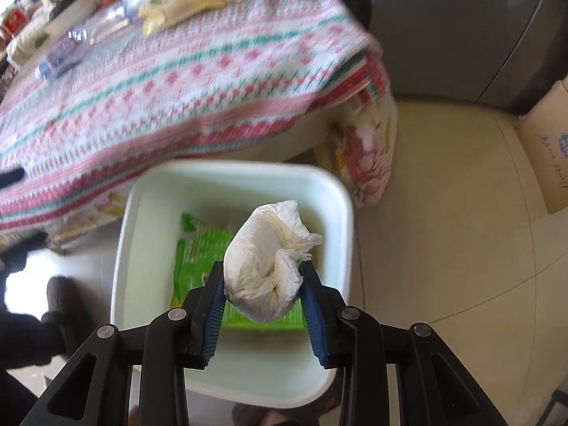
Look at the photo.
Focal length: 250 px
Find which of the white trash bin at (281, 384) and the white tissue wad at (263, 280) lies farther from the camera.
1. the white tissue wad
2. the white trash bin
2
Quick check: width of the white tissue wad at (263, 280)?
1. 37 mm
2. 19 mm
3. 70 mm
1
